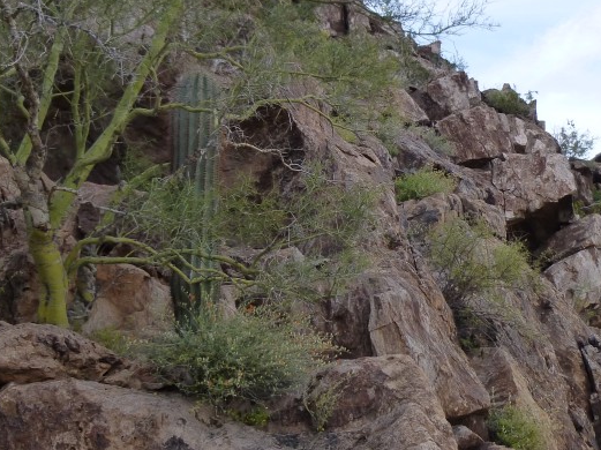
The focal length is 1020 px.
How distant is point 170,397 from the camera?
8.61m

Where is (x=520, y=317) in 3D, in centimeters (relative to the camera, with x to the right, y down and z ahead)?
(277, 117, 1282)

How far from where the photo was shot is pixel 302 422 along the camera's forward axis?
28.1ft

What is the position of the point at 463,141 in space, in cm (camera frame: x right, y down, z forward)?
(312, -160, 1938)

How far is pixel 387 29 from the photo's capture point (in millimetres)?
13214

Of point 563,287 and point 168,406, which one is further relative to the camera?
point 563,287

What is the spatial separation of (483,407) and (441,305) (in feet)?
5.47

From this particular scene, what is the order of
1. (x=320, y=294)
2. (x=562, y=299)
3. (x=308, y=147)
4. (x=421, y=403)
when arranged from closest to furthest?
(x=421, y=403), (x=320, y=294), (x=308, y=147), (x=562, y=299)

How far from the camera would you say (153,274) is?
1124 cm

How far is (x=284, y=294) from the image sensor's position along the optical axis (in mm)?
9761

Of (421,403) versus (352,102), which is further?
(352,102)

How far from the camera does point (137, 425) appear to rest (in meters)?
8.17

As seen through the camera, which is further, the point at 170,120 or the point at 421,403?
the point at 170,120

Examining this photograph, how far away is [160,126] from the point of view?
46.8ft

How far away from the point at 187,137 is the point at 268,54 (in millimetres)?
1284

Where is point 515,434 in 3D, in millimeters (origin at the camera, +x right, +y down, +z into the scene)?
(2174, 2115, 10371)

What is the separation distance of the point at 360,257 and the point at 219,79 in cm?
314

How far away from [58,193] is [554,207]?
36.8 feet

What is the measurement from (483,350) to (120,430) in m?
5.20

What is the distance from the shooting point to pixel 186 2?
1124 cm

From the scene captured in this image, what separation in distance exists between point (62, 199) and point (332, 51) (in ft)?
10.7

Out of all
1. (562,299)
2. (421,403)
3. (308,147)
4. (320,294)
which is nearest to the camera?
(421,403)

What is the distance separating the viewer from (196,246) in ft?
31.9
